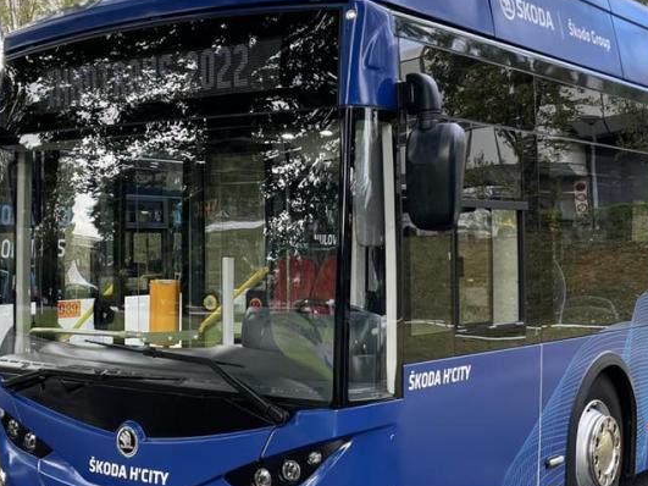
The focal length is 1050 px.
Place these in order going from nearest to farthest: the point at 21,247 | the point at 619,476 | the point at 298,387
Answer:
the point at 298,387, the point at 21,247, the point at 619,476

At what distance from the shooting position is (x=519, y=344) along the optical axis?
570cm

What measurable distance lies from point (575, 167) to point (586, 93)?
0.51 meters

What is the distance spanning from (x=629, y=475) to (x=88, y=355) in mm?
3892

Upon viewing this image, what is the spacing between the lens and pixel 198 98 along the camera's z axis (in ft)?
15.7

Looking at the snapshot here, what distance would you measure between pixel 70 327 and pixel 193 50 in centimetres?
157

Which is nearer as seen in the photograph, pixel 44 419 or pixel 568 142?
pixel 44 419

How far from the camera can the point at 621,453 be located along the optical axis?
7042 mm

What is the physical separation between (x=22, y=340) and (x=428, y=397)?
2171mm

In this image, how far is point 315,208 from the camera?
455 cm

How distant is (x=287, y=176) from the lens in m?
4.62

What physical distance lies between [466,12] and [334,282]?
1738 millimetres

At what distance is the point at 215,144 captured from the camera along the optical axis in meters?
4.80

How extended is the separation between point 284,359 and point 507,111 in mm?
1985

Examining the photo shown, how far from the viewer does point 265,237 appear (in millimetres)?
4718

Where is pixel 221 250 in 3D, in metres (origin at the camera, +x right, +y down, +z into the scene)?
(-0.48, 0.04, 4.89)

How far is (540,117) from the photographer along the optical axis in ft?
19.6

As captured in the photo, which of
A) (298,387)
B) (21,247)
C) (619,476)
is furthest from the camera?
(619,476)

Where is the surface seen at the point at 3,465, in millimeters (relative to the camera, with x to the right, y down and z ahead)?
(-1726, 1199, 5495)

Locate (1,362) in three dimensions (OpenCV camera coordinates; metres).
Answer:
(-1.72, 0.63, 5.45)

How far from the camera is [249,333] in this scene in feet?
15.4

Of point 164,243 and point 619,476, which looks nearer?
point 164,243

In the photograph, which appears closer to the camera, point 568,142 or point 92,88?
point 92,88
